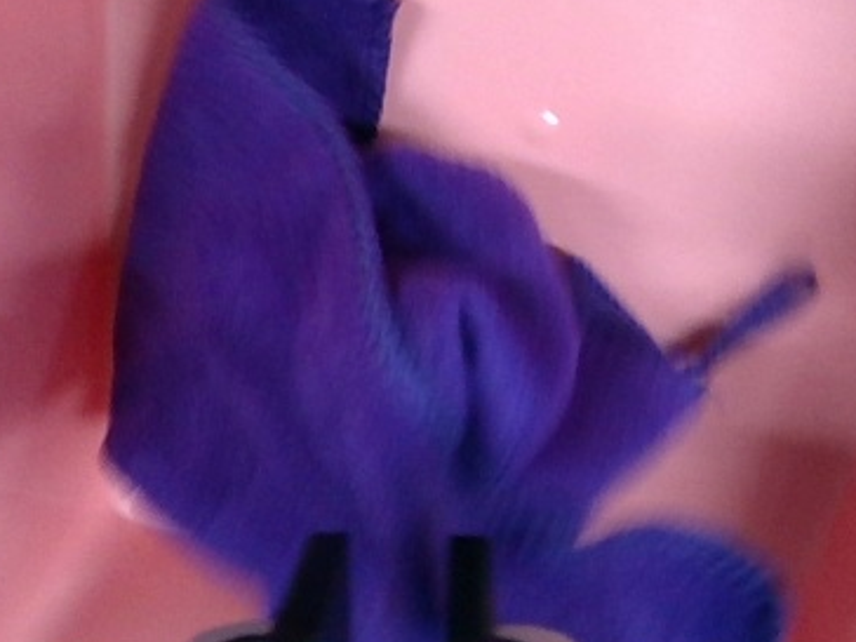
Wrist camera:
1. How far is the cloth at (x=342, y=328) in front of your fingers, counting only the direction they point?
Around 0.8 inches forward.
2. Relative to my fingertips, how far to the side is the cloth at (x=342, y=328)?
From here, 0.5 inches left.
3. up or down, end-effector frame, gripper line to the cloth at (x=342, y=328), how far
About 1.7 inches up.
